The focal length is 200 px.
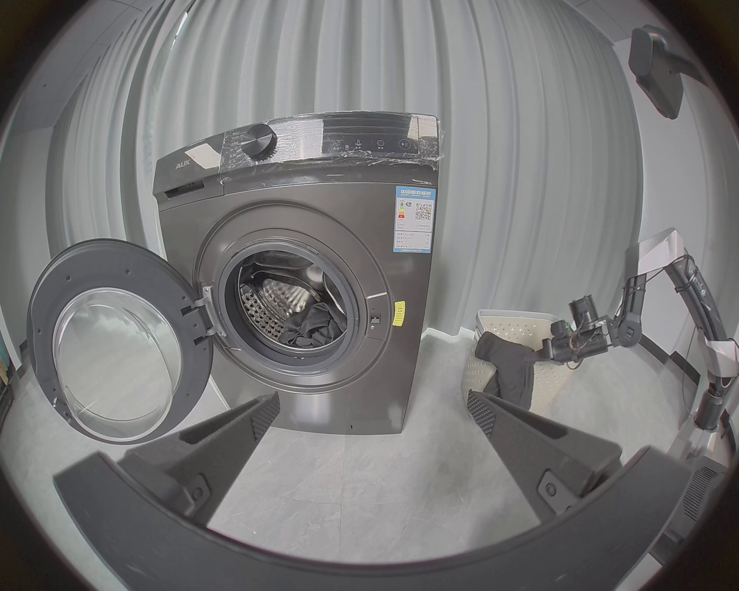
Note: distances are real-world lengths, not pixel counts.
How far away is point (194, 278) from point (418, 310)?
0.50 meters

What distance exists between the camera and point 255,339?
48.2 centimetres

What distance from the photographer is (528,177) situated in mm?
747

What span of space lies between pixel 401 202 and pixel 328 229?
0.13 m

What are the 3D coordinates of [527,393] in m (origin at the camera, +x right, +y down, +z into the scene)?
(0.456, 0.285, 0.445)

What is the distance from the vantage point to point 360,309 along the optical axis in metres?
0.40

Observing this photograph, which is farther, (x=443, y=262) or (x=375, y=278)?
(x=443, y=262)

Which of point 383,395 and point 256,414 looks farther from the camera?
point 383,395

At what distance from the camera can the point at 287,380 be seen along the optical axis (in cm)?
48.3

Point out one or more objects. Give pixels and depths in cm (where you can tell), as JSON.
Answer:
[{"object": "open door", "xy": [116, 339]}, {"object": "drum", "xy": [311, 327], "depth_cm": 54.3}]

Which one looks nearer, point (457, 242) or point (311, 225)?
point (311, 225)

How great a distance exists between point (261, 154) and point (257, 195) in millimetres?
71

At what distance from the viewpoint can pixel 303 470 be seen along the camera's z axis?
1.526 ft

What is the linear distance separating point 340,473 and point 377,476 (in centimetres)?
11.0

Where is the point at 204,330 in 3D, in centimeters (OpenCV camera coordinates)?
(-37.6, 8.2, 37.2)

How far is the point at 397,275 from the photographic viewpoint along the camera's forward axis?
360 millimetres

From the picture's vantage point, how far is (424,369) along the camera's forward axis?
88.9 centimetres

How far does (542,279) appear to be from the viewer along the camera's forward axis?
981mm
